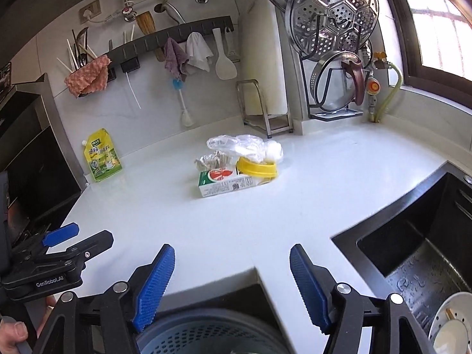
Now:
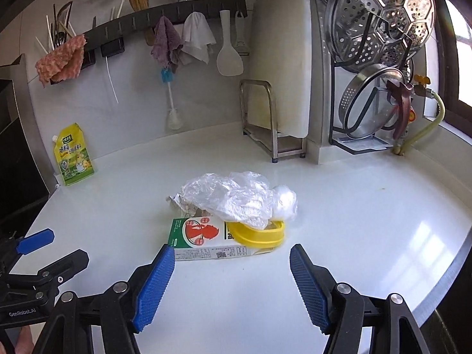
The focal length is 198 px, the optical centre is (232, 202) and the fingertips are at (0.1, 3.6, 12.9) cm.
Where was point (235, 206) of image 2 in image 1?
[241, 147]
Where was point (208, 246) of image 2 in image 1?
[226, 180]
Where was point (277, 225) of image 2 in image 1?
[270, 164]
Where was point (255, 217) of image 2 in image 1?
[253, 154]
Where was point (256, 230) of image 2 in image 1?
[256, 163]
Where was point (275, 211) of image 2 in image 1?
[267, 154]
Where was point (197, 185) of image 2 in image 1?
[216, 140]
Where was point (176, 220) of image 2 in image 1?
[202, 172]
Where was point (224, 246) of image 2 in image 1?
[237, 178]
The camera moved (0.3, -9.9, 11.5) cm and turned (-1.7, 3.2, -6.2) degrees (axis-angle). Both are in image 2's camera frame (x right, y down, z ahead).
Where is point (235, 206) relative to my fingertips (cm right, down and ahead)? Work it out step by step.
In image 1: (241, 147)
Lens distortion: small
With the camera's turn undone = (241, 147) rotated by (1.7, -3.2, 6.2) degrees = (236, 141)
Parallax in y = 141 - 206 = -65 px
Pixels from centre = 141 - 202 = -61 px
Depth = (focal length * move down - pixels from centre * move ahead) / parallax = (198 * (-9.9) - (-61) * 11.5) / (-65) = (-1960.2 - (-701.5)) / (-65) = -1258.7 / (-65) = 19.4 cm
Right of the camera = (x - centre x) * depth / focal length = (235 - 232) * 19.4 / 198 = 0.3 cm
Down from the camera = (y - centre y) * depth / focal length = (206 - 202) * 19.4 / 198 = 0.4 cm
Offset = (right, down, depth) - fingertips = (0.3, 0.4, 19.4) - (0.1, 3.6, 12.9) = (0.2, -3.2, 6.5) cm
Between the fingers? no
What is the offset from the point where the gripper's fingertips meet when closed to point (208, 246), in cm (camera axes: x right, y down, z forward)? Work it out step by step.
In image 1: (226, 180)
Lens distortion: small
With the camera's turn undone = (226, 180) rotated by (1.7, -3.2, 6.2) degrees = (218, 173)
Parallax in y = 173 - 246 = -73 px
Pixels from centre = 173 - 202 = -29 px
Depth = (focal length * move down - pixels from centre * move ahead) / parallax = (198 * (-9.9) - (-29) * 11.5) / (-73) = (-1960.2 - (-333.5)) / (-73) = -1626.7 / (-73) = 22.3 cm
Right of the camera ≈ -2.8 cm
Down from the camera ≈ 5.2 cm
Offset = (right, down, depth) - fingertips = (-2.8, 5.2, 22.3) - (0.1, 3.6, 12.9) = (-2.9, 1.6, 9.4) cm
Between the fingers? no
